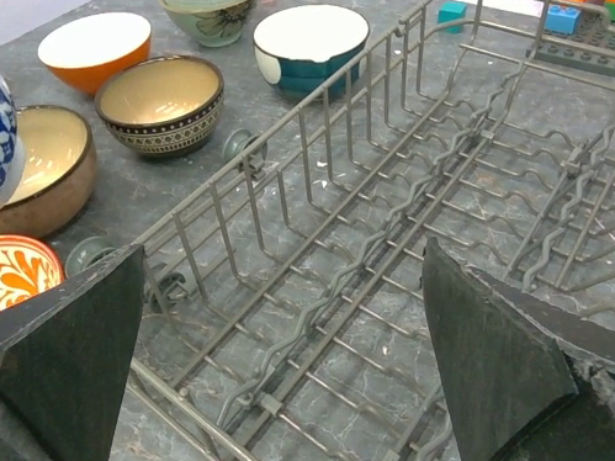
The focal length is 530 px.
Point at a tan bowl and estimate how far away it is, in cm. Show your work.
Pixel: (158, 101)
Opposite edges: (99, 115), (223, 99)
Size in pixels = sqrt((223 - 99)**2 + (115 - 99)**2) = 125 px
True size ~ 11.0 cm
Depth = focal length * true size / size in pixels = 530 * 11.0 / 125 = 46.6 cm
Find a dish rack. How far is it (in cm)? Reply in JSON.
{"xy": [503, 153], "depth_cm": 45.0}
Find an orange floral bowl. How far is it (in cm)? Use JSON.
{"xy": [1, 268], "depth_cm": 34.5}
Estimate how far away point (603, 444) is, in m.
0.06
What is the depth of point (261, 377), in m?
0.31
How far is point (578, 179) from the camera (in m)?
0.41
